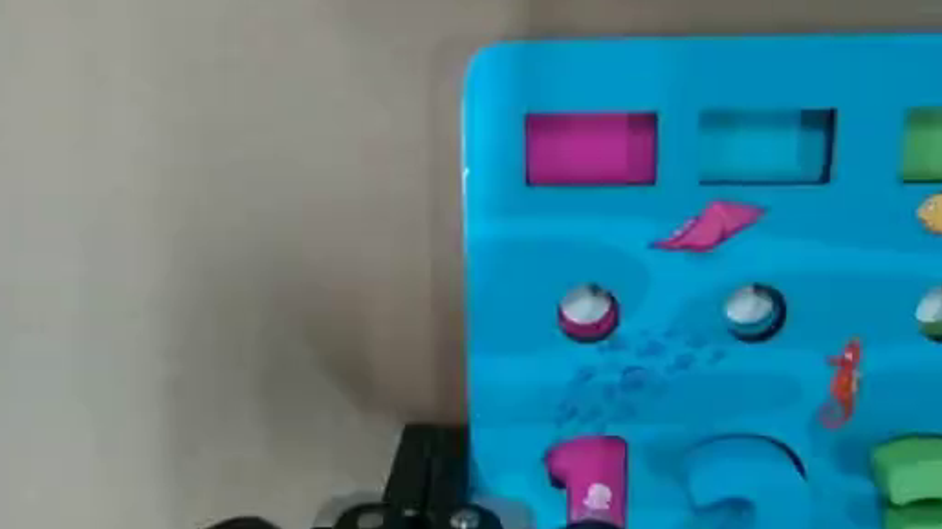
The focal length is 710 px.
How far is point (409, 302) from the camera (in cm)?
15.0
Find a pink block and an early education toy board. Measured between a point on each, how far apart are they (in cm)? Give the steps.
Pink block: pixel (574, 149), depth ≈ 13.4 cm
Early education toy board: pixel (765, 260), depth ≈ 13.6 cm
Gap in the image plane ≈ 4.2 cm
Depth gap = 13.6 - 13.4 = 0.2 cm
Total distance = √(gap in the image plane² + depth gap²) = √(4.2² + 0.2²) = 4.2 cm
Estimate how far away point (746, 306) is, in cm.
14.1
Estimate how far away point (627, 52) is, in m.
0.128
